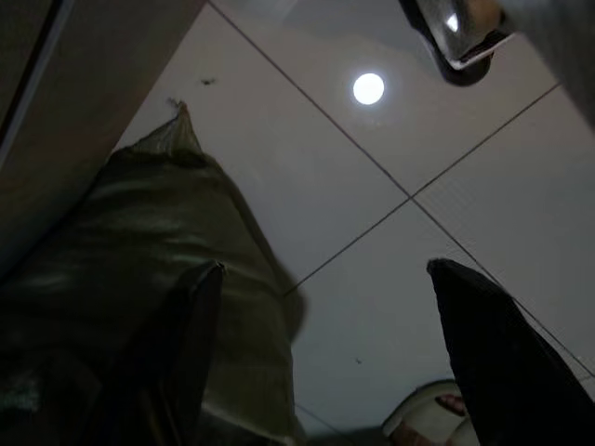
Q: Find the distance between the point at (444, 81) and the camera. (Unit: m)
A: 0.520 meters
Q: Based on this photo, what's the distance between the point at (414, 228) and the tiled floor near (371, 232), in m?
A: 0.073 meters
